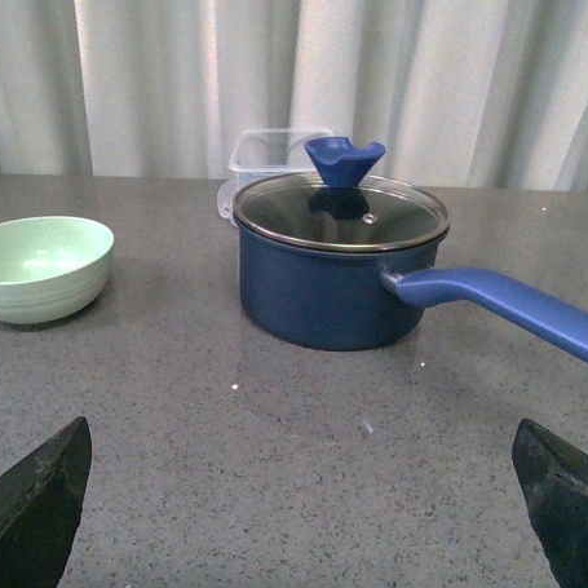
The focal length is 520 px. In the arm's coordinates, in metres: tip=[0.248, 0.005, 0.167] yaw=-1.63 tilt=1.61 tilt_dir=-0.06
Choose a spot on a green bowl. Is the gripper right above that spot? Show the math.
Green bowl: at (27, 268)
Where the gripper would land: below the image
Gap right in the image ≈ -0.219 m
Gap up in the image ≈ 0.360 m
Image right, in the arm's axes = (cos(yaw), sin(yaw)) = (cos(-1.63), sin(-1.63)) = (-0.059, -0.998)
Image up, in the arm's axes = (-sin(yaw), cos(yaw)) = (0.998, -0.059)
Move = gap right × image right + gap up × image up = -0.219 × (-0.059, -0.998) + 0.360 × (0.998, -0.059) = (0.372, 0.197) m
Target = tip + move = (0.248, 0.005) + (0.372, 0.197) = (0.620, 0.202) m
Length of the move = √(0.372² + 0.197²) = 0.421 m
Lined up (within 0.02 m)? 0.421 ≥ 0.02, so no
